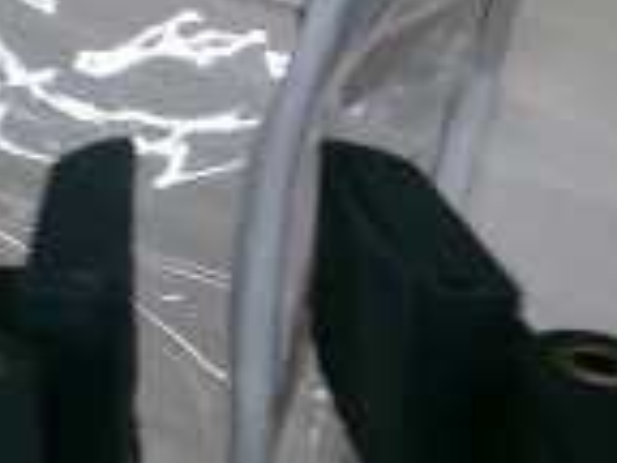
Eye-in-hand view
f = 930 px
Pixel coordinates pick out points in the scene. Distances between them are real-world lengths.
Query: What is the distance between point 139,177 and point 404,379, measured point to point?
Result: Estimated: 0.222 metres.
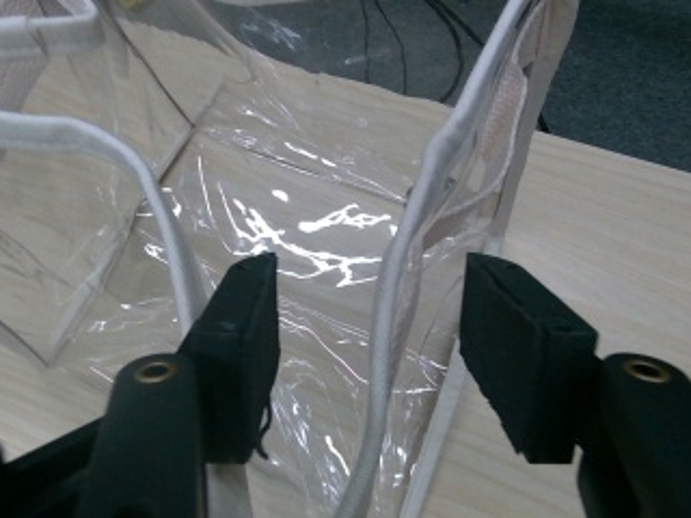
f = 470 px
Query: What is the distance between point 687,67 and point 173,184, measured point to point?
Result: Estimated: 1.324 metres.
